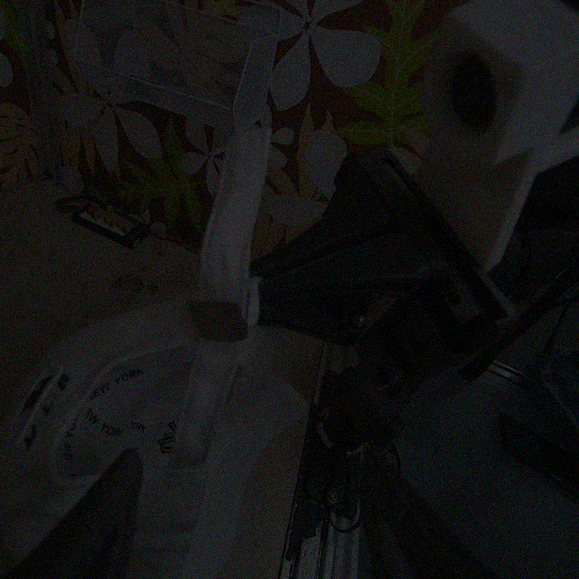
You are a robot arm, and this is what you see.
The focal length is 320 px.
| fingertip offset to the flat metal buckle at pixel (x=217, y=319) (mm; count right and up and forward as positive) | -13, +27, +34 |
